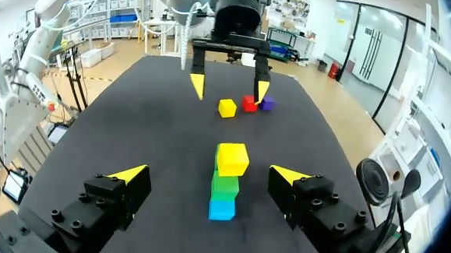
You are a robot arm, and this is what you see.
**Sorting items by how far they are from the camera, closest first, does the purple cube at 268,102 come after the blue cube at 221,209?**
Yes

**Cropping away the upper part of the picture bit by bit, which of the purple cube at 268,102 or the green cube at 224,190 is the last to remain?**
The green cube

